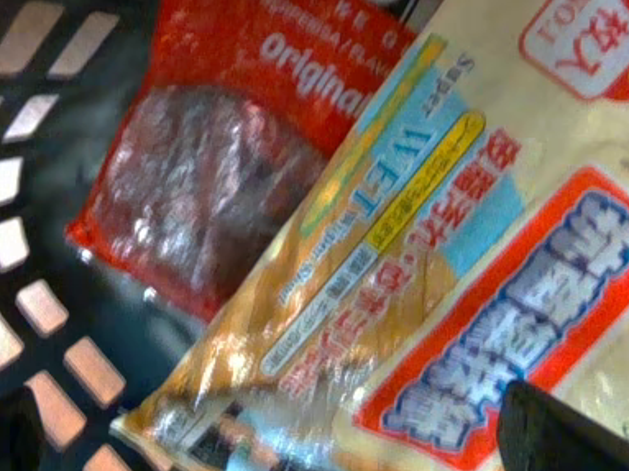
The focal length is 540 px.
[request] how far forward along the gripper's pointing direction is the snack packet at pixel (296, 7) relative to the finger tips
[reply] 2.5 in.
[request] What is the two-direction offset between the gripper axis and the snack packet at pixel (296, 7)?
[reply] 0.2 in to the right; 2.5 in up.
